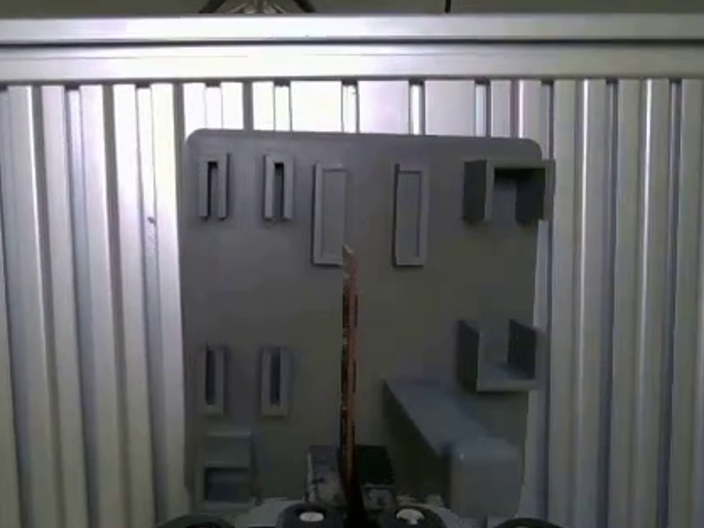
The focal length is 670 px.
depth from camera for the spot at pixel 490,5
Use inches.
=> It's roughly 47.7 inches from the lens.
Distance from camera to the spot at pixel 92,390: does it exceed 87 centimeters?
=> no
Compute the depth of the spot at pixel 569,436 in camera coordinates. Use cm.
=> I'd estimate 42.8 centimeters.
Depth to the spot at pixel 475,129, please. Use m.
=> Looks like 0.402 meters.
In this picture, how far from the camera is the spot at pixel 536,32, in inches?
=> Roughly 15.8 inches.
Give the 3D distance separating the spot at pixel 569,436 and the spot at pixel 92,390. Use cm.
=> It comes to 29.4 centimeters.
